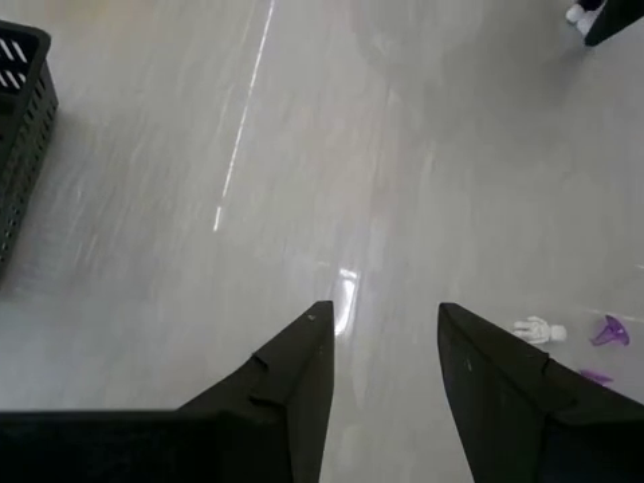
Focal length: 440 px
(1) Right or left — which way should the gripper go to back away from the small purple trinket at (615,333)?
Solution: left
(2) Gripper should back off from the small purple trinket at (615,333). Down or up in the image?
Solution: up
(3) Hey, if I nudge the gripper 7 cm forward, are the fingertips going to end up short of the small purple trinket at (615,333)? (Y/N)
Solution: Y
